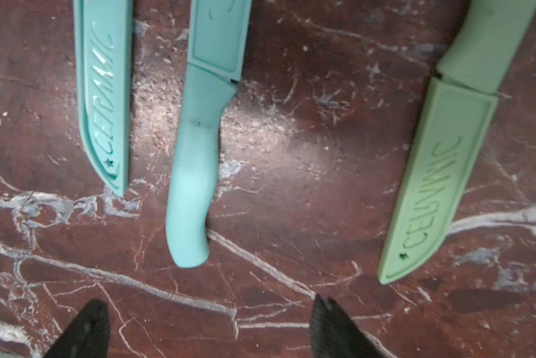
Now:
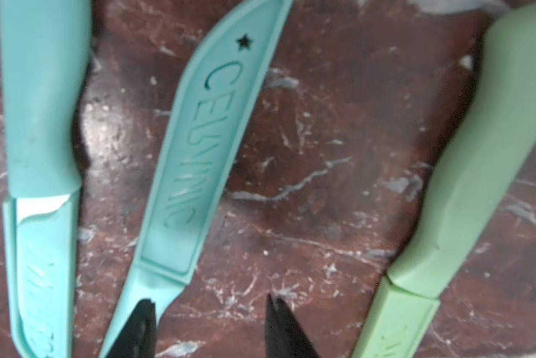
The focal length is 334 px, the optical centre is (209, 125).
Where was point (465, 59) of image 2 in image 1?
out of view
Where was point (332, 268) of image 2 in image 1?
[375, 68]
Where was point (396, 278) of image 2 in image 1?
[445, 71]
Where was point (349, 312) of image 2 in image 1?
[395, 130]
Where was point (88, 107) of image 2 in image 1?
out of view
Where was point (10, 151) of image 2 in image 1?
out of view
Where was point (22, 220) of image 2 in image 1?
out of view
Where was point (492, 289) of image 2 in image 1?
out of view
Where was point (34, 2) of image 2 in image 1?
out of view
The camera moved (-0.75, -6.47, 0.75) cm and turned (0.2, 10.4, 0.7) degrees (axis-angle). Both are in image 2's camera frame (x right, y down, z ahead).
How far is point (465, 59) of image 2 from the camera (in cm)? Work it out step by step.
Same point in image 1: out of view, so can't triangulate
Depth by eye: about 8.7 cm
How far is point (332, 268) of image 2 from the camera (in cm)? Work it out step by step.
Same point in image 1: (375, 68)
Lens distortion: small, but non-square pixels can throw off triangulation
Depth by eye: about 11.6 cm
